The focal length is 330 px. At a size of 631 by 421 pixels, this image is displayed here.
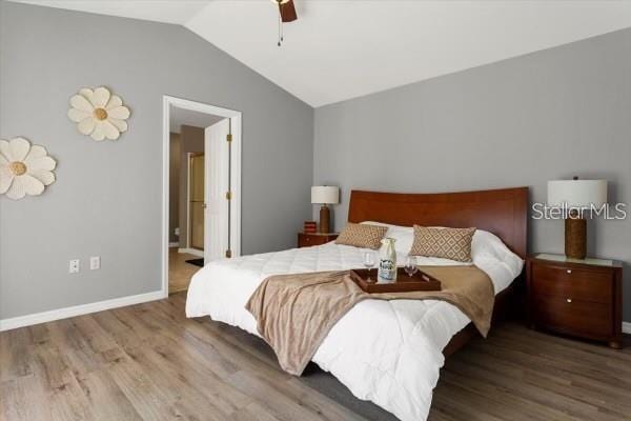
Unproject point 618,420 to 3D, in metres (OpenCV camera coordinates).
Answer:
(1.53, 1.06, 1.68)

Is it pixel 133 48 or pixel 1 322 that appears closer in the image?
pixel 1 322

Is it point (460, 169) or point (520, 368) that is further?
point (460, 169)

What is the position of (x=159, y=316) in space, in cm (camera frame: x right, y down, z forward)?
(-143, 97, 305)

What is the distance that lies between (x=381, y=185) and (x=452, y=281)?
225 centimetres

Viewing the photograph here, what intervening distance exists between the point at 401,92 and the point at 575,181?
2.17 metres

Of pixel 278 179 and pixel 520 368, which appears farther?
pixel 278 179

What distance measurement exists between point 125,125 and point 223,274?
6.24 feet

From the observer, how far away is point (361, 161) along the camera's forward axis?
454 centimetres

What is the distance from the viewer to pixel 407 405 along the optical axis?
4.79ft

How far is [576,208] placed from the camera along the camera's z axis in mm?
2861

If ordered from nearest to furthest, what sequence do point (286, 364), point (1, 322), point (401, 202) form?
point (286, 364)
point (1, 322)
point (401, 202)

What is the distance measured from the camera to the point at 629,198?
2.73 m

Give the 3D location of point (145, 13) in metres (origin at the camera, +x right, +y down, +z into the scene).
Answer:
(-1.67, -1.94, 3.28)

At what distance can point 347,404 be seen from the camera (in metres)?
1.79

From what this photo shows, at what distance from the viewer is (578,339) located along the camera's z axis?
2656 millimetres

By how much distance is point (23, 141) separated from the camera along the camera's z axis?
276 cm

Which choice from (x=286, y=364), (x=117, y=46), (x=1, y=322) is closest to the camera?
(x=286, y=364)

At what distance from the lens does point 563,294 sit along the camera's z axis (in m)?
2.67

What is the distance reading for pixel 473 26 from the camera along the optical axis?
2.97 m

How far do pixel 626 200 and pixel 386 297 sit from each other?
7.92ft

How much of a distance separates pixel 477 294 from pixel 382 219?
2048 mm

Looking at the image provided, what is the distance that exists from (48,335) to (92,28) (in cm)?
271
